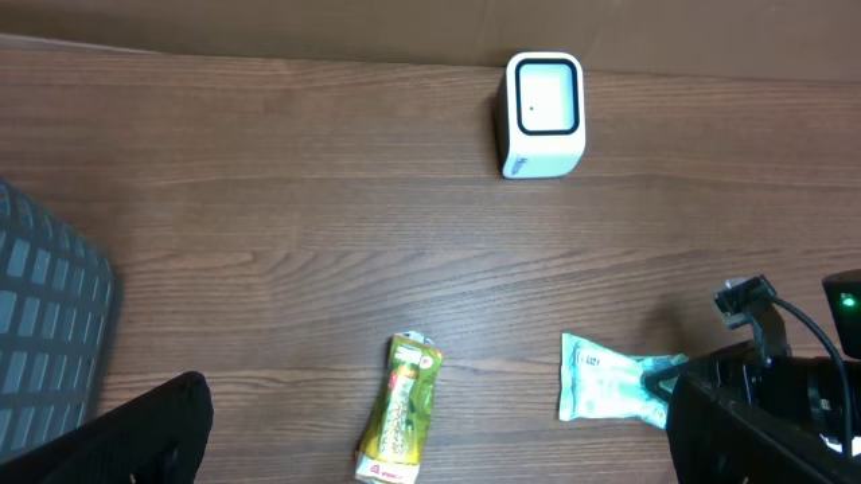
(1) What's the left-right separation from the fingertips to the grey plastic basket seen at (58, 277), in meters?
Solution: Left: 0.284m.
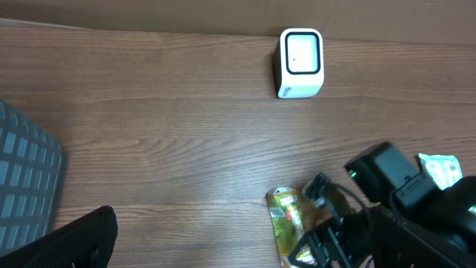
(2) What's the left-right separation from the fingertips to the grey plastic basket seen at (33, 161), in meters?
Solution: Left: 0.286m.
